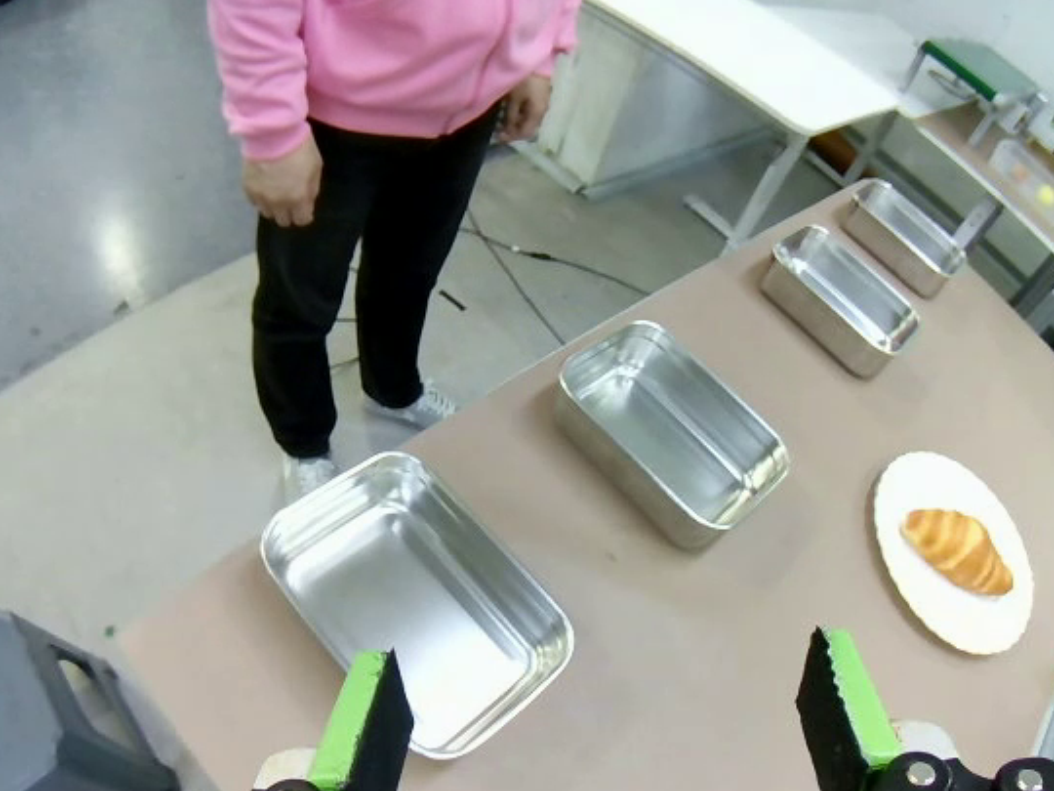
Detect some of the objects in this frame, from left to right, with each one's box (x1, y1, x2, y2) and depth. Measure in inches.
- silver metal tray: [262, 453, 574, 760]; 18.7 in
- silver metal tray: [556, 320, 790, 549]; 23.8 in
- silver metal tray: [761, 225, 919, 377]; 30.7 in
- silver metal tray: [843, 180, 966, 299]; 33.5 in
- white plate: [874, 451, 1034, 654]; 23.0 in
- croissant: [902, 510, 1013, 596]; 23.4 in

